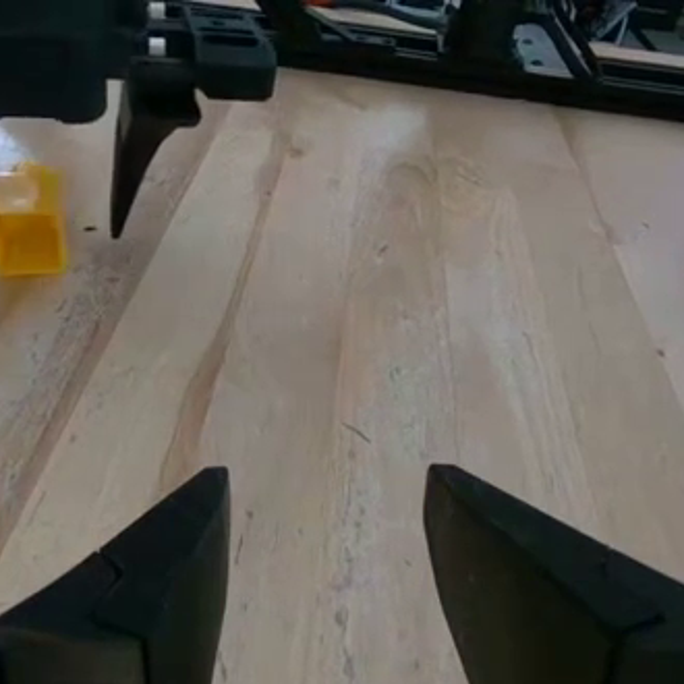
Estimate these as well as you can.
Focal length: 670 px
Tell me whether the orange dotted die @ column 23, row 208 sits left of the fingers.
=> Yes
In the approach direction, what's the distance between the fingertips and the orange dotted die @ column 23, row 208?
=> About 7.7 inches
